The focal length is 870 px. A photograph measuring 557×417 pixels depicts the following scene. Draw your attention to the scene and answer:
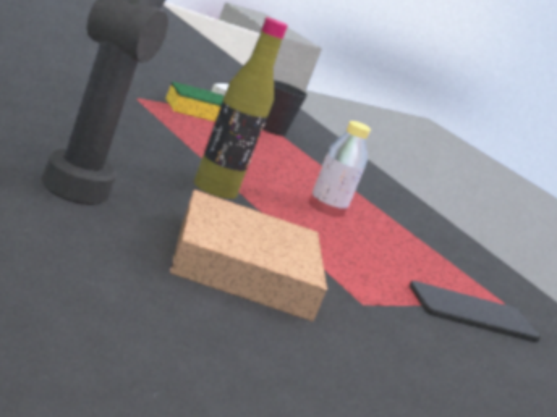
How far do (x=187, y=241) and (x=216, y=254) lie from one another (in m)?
0.03

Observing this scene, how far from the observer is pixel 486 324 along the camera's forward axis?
40.17 inches

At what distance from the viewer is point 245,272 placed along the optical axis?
0.86 meters

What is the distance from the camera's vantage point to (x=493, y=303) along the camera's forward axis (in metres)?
1.09

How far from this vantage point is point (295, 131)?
5.109ft

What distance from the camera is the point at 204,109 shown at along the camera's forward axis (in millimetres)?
1406

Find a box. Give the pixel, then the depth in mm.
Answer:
(251, 256), 871 mm

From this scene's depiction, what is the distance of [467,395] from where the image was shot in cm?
85.7

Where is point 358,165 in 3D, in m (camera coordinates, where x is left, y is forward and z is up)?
(-0.107, 1.175, 0.058)

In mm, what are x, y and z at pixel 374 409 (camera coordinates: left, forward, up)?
(-81, 768, -170)

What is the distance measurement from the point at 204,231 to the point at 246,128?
0.23 m

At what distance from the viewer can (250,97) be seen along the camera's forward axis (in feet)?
3.47

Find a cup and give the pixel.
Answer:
(284, 109)

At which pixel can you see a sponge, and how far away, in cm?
(195,101), 139.5 cm

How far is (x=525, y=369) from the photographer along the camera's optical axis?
0.96 metres

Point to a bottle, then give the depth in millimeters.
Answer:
(242, 117), 1067 millimeters

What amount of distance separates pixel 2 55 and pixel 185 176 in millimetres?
424

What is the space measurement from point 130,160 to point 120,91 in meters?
0.22
